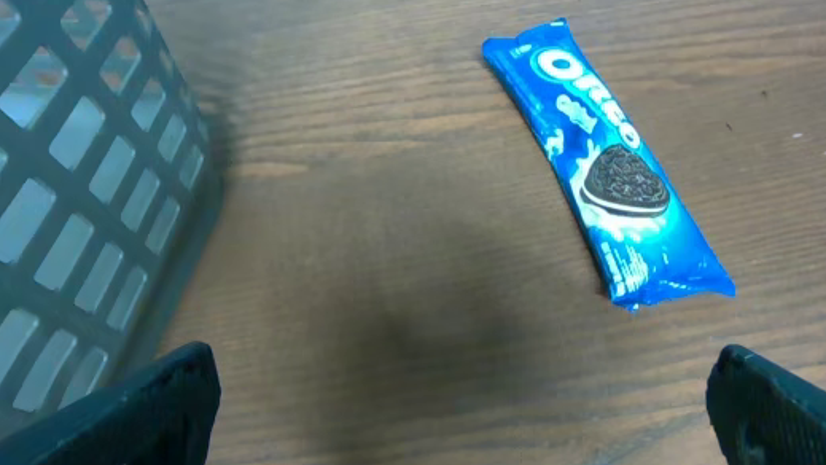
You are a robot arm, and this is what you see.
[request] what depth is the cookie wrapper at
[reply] Roughly 0.242 meters
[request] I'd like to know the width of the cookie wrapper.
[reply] Roughly 0.050 meters
